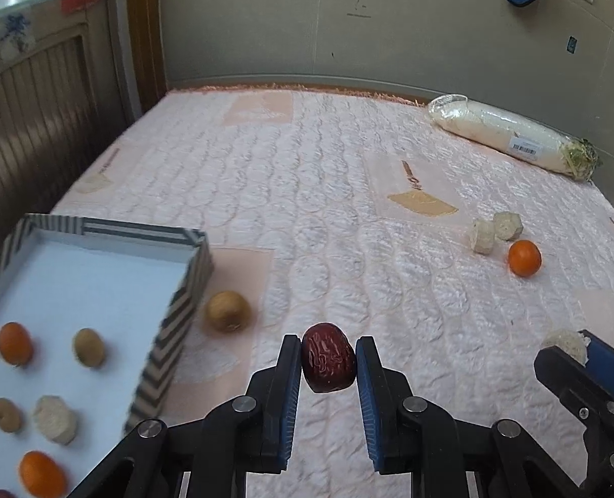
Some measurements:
1. What's the spatial distance between the point at (272,276) and the point at (474,208)? Use m.
0.233
2. What's the spatial distance between the point at (341,492) and the point at (400,207)? Use m.
0.251
3. What's the spatial distance between the point at (115,180) and the point at (111,399)? Use m.
0.266
4. What depth does the camera see the point at (341,492) at? Use m.
0.127
5. Which of the point at (115,180) and the point at (272,276) is at the greater distance from the camera?
point at (115,180)
